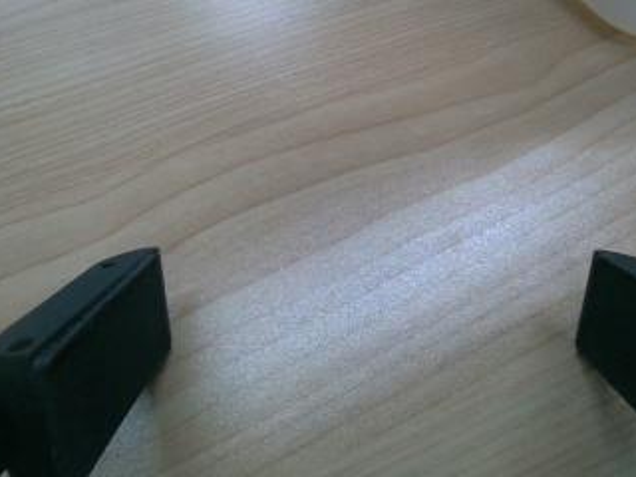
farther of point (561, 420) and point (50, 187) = Point (50, 187).
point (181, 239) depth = 4.6 inches.
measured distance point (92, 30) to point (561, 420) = 7.3 inches.
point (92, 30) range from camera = 6.1 inches.
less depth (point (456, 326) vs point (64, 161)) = Point (456, 326).
